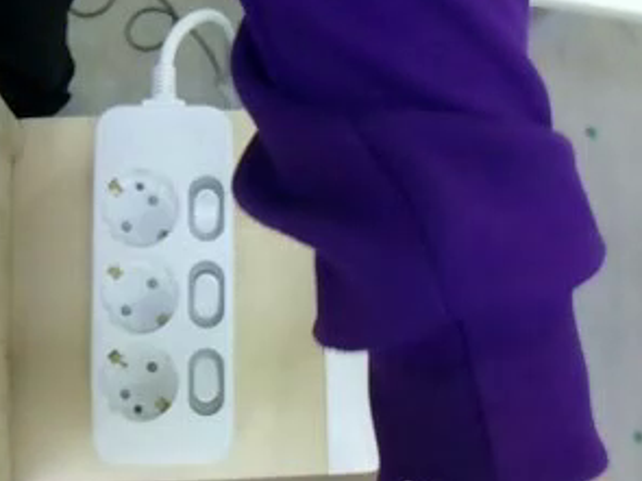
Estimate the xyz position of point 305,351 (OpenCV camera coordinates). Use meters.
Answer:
(-0.008, 0.059, 0.416)

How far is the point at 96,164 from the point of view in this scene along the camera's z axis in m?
0.370

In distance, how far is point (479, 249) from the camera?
0.218 m

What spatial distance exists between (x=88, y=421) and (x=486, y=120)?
27.2 centimetres

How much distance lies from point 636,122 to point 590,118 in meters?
0.116

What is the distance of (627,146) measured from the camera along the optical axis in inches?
61.65

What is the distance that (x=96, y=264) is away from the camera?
1.196 ft

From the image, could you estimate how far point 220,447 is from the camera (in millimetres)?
362

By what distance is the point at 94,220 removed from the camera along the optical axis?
0.366 meters

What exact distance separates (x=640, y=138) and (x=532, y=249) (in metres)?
1.508

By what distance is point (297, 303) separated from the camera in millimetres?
418

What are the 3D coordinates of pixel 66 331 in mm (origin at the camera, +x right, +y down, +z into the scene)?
(-133, 47, 394)

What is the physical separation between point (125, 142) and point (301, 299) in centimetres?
12.5

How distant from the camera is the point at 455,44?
0.212m

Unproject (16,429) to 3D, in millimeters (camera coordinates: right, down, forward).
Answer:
(-158, 99, 380)

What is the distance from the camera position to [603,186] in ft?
5.064

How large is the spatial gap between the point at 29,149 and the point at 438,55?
0.269 m
